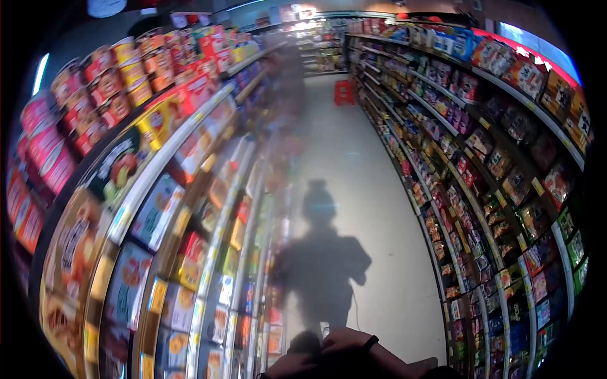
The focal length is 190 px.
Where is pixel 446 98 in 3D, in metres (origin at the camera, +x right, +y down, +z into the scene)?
(1.064, -0.680, 1.030)

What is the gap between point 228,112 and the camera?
831 millimetres

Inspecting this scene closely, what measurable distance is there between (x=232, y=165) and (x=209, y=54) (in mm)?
588

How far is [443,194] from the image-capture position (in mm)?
1255

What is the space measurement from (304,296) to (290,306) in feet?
0.668

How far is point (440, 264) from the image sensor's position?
1.205m

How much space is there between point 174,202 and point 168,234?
103 millimetres

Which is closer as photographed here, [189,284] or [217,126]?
[189,284]

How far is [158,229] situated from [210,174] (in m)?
0.331

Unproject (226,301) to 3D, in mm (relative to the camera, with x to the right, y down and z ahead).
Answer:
(-320, 466, 667)

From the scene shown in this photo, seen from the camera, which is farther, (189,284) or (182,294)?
(189,284)

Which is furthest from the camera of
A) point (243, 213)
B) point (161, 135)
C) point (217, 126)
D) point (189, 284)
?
point (243, 213)

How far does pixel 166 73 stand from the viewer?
0.579m

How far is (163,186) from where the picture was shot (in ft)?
1.500

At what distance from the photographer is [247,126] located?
42.01 inches

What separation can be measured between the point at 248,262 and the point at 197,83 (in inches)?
34.73

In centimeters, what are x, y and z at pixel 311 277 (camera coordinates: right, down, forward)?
(7.0, 78.9, 161.7)

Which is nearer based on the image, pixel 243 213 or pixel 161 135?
pixel 161 135

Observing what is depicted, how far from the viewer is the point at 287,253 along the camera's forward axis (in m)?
1.475

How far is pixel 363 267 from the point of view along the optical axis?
2.089 metres

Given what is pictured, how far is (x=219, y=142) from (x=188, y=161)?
0.731ft

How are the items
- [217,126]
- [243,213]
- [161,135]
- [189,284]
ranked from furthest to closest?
[243,213], [217,126], [189,284], [161,135]

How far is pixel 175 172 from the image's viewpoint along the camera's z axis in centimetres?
51.1
